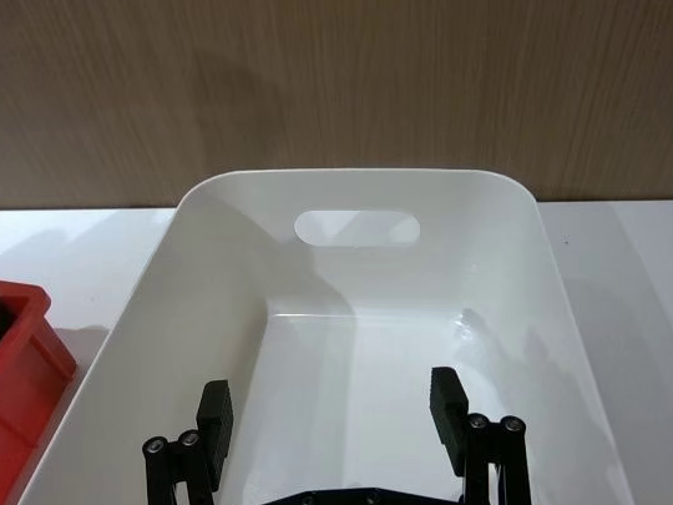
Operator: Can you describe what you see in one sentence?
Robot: My open black gripper is over an empty white bin on a white surface, with part of a red container to the left and a wood-grain panel behind.
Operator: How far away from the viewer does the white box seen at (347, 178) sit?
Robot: Approximately 11.5 inches
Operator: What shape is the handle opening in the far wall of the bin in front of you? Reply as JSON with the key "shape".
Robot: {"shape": "rounded rectangle"}
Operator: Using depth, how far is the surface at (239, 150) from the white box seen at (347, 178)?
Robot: Approximately 6.6 inches
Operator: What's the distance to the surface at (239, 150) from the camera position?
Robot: Approximately 16.7 inches
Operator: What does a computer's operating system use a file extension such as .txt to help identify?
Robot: The file's type
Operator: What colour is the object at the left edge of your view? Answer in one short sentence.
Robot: It is red.
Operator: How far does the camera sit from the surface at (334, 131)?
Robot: Approximately 15.9 inches
